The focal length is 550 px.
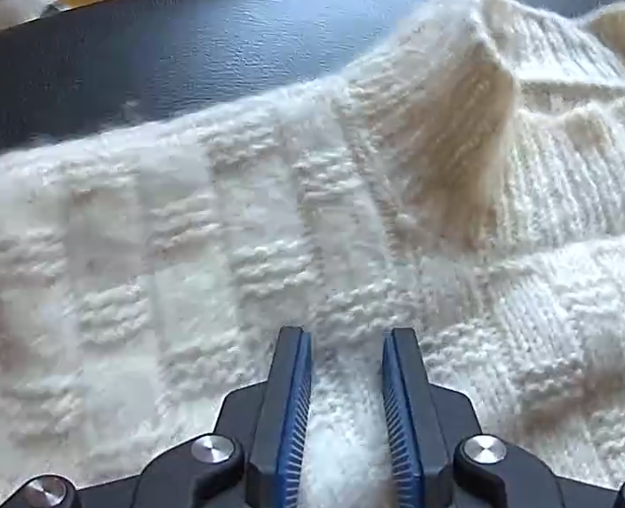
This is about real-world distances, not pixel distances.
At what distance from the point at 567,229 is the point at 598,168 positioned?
0.025 meters

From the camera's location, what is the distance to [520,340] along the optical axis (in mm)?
121

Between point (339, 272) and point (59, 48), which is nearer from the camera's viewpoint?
point (339, 272)

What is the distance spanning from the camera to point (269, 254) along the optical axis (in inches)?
5.06

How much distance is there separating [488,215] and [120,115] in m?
0.117

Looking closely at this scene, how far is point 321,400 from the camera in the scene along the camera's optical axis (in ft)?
0.389

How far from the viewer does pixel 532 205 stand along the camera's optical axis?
0.138 m

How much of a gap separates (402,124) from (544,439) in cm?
8.8

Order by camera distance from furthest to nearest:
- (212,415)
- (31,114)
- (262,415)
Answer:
(31,114) > (212,415) > (262,415)

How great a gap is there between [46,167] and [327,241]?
72mm

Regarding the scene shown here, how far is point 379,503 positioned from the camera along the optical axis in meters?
0.108

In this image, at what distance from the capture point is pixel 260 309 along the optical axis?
0.124 metres

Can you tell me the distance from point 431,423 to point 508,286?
52 mm

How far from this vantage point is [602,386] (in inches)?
4.61

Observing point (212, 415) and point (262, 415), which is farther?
point (212, 415)

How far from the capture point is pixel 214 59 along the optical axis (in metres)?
0.179

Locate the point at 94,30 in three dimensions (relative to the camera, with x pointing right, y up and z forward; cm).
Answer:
(-8.4, 8.2, 18.2)

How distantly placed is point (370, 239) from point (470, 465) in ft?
0.216

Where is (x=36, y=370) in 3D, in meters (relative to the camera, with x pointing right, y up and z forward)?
(-0.062, -0.027, 0.110)

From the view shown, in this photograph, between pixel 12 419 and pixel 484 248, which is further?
pixel 484 248

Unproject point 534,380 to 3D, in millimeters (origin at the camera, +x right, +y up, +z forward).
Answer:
(51, -30, 116)

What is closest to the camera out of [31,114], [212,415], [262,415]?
[262,415]

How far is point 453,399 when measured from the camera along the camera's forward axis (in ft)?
0.326
